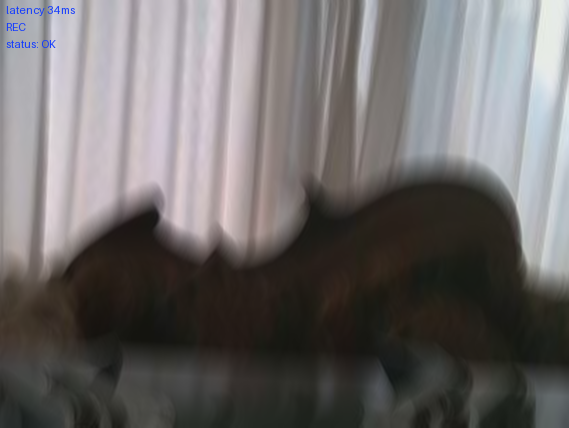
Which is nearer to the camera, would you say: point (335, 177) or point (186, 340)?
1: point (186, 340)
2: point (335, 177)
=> 1
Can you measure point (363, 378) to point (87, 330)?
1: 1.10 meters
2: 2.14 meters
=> 1
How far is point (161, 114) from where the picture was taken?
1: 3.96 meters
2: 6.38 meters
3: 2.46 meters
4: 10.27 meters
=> 3
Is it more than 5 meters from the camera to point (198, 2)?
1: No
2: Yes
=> 1
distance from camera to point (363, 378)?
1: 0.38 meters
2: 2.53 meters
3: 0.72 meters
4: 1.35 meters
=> 3
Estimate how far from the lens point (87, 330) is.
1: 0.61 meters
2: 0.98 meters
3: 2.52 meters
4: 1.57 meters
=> 4
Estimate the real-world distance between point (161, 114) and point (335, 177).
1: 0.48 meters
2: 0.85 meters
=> 2
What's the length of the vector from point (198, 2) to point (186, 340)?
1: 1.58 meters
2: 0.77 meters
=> 1
